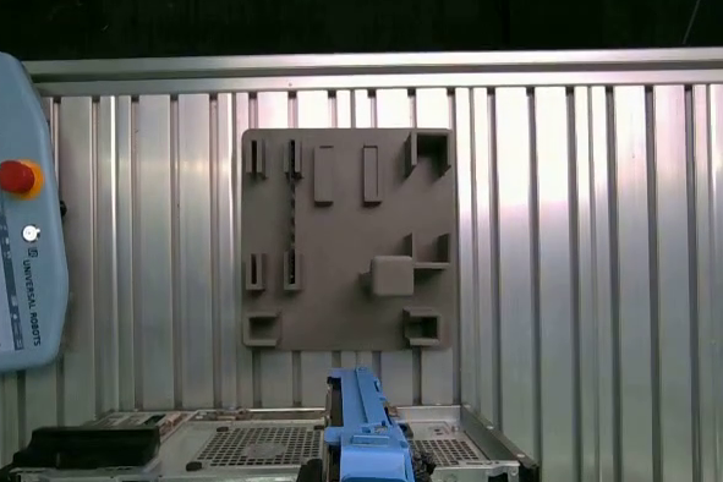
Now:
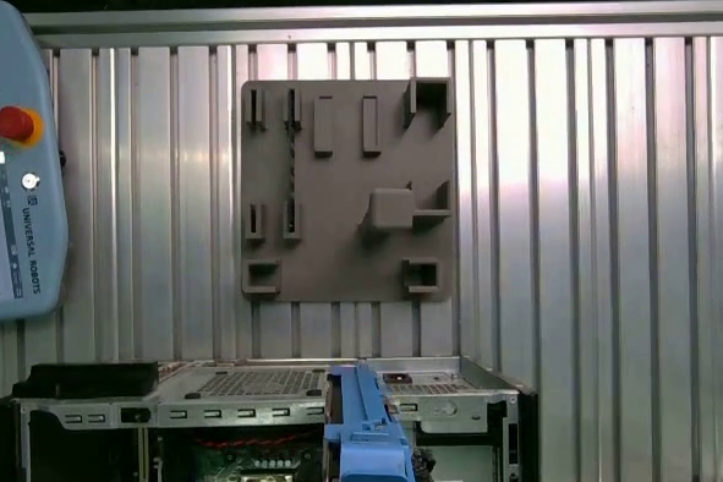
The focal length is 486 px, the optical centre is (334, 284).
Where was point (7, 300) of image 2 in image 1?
[8, 351]
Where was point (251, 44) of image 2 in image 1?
[251, 92]
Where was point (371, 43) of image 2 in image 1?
[371, 90]
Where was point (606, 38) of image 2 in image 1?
[606, 85]
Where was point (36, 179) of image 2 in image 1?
[36, 230]
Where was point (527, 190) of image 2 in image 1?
[528, 237]
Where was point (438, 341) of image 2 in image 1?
[439, 389]
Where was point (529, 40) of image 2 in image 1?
[529, 88]
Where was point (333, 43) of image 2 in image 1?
[333, 90]
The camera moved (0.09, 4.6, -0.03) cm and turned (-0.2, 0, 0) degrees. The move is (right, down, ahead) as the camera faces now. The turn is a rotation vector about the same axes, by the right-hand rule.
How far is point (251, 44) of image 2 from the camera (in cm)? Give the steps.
In image 1: (251, 92)
Lens distortion: small
Corrected for the turn = (251, 92) rotated by (0.2, 0, 0) degrees = (251, 90)
Disparity in y = 90 - 44 = 46 px
Pixels from centre = 90 - 284 = -194 px
Depth = (focal length * move down - pixels from centre * move ahead) / disparity = (486 * 4.6 - (-194) * (-0.03)) / 46 = (2235.6 - 5.82) / 46 = 2229.78 / 46 = 48.5 cm
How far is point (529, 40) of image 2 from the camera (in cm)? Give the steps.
In image 1: (529, 88)
Lens distortion: small
Corrected for the turn = (529, 88) rotated by (0.2, 0, 0) degrees = (529, 86)
Disparity in y = 86 - 40 = 46 px
Pixels from centre = 86 - 284 = -198 px
Depth = (focal length * move down - pixels from centre * move ahead) / disparity = (486 * 4.6 - (-198) * (-0.03)) / 46 = (2235.6 - 5.94) / 46 = 2229.66 / 46 = 48.5 cm
